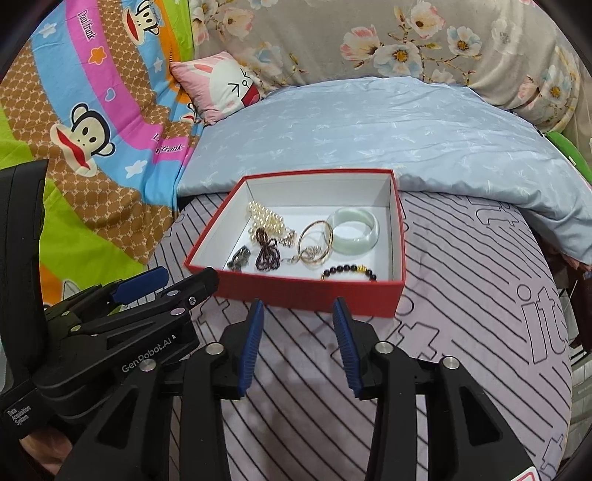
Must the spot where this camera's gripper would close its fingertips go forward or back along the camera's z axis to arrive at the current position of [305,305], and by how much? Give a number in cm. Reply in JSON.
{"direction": "forward", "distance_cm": 10.3}

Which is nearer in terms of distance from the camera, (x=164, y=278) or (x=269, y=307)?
(x=164, y=278)

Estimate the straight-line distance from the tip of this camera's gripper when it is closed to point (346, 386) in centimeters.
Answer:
11.4

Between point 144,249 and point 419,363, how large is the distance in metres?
0.537

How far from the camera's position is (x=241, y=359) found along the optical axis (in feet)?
0.245

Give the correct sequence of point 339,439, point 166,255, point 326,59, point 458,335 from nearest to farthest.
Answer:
point 339,439 → point 458,335 → point 166,255 → point 326,59

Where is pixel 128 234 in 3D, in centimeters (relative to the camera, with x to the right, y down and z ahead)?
(-37.8, -3.4, 41.5)

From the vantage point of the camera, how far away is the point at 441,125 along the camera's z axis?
439 millimetres

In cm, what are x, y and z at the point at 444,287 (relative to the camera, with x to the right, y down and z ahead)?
(16.6, 4.3, 21.9)

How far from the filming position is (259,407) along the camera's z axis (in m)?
0.182

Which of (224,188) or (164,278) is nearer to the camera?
(164,278)

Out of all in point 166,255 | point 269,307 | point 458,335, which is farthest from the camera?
point 166,255

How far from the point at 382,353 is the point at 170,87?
1016 mm

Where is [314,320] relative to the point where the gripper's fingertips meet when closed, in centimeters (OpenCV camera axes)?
(1.7, 3.9, 10.5)

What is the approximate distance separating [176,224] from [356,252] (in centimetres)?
34.8

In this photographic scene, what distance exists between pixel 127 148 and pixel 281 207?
0.487m

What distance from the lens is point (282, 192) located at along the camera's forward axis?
35.6 centimetres

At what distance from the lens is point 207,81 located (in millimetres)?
682

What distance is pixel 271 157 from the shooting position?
0.439 metres

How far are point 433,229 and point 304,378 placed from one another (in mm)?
247

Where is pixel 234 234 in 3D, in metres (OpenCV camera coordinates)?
(-0.094, -0.022, 0.337)

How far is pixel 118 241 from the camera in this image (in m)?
0.383

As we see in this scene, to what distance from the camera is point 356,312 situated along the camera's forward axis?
22.0cm

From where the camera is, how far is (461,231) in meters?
0.262

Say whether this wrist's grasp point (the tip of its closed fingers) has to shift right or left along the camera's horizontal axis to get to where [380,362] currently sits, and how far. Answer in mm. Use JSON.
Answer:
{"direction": "right", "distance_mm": 29}

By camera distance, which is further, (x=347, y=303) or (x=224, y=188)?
(x=224, y=188)

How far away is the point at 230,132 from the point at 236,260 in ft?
1.691
